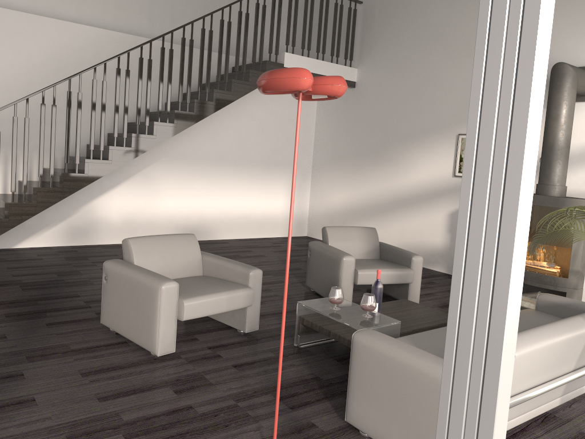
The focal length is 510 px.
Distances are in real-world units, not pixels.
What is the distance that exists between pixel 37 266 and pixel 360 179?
4.93 metres

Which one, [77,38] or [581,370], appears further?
[77,38]

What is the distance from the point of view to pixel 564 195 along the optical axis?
17.2 ft

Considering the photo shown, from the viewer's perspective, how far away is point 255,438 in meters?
2.57

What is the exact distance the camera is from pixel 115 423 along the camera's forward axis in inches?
103

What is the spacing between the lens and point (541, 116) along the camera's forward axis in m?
1.13

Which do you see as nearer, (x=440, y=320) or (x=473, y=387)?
(x=473, y=387)

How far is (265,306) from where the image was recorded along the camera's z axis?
15.9ft

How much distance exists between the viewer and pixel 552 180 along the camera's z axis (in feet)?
17.2

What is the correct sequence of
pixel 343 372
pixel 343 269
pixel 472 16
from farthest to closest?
pixel 472 16, pixel 343 269, pixel 343 372

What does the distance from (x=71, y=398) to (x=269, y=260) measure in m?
4.26

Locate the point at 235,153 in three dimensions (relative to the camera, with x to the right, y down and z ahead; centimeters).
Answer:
(-94, -77, 840)

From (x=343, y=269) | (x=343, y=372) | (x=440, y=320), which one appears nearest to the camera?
(x=343, y=372)

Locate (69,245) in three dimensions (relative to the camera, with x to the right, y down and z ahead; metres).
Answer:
(-3.08, 0.63, 6.99)

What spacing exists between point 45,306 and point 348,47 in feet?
19.9

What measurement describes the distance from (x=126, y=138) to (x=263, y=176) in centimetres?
284

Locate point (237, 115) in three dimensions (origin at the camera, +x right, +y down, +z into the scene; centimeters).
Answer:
(-91, -140, 834)

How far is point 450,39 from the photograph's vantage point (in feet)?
23.0

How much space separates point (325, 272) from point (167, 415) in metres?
2.65

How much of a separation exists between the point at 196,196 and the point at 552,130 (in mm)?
5123

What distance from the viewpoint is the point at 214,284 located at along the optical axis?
3.88m

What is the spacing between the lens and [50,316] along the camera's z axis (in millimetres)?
4131

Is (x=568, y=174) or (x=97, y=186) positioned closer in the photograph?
(x=568, y=174)
